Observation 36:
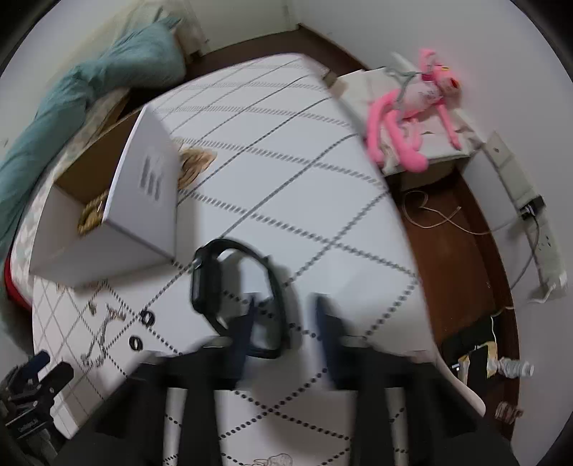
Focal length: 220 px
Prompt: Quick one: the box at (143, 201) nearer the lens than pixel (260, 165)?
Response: Yep

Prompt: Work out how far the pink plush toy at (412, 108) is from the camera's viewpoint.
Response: Approx. 450 mm

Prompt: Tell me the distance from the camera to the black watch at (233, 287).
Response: Approx. 141 mm

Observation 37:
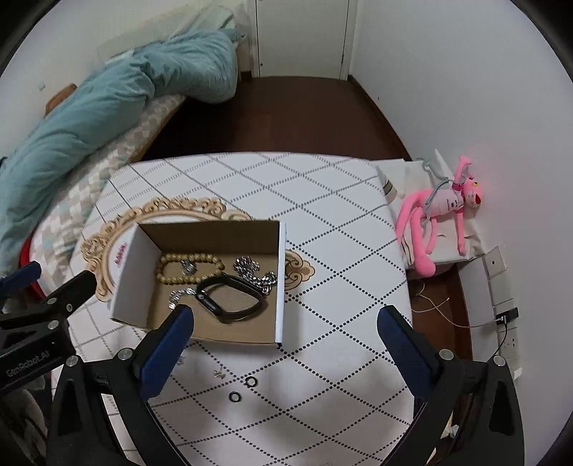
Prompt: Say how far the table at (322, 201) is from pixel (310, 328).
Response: Approx. 185 mm

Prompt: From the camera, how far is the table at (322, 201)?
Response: Approx. 326 mm

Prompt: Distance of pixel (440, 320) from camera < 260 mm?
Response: Nope

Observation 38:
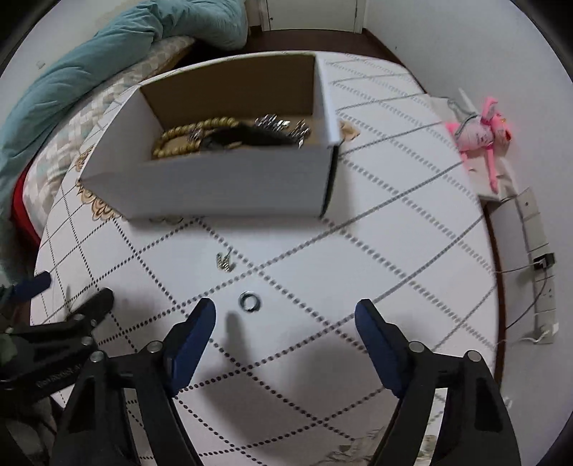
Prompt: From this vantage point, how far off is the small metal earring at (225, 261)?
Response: Approx. 150 mm

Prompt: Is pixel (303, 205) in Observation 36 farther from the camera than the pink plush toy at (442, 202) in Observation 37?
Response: Nope

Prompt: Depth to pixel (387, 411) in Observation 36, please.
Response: Approx. 46 mm

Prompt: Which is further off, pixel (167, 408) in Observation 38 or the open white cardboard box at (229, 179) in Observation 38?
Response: The open white cardboard box at (229, 179) in Observation 38

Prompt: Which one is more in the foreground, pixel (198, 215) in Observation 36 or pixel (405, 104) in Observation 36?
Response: Pixel (198, 215) in Observation 36

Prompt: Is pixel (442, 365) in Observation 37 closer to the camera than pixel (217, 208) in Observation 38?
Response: Yep

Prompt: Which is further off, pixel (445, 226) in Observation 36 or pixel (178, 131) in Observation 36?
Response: Pixel (445, 226) in Observation 36

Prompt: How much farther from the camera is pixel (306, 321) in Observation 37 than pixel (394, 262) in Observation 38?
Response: 99 mm

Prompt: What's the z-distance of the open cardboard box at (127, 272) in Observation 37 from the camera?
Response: Approx. 200 mm

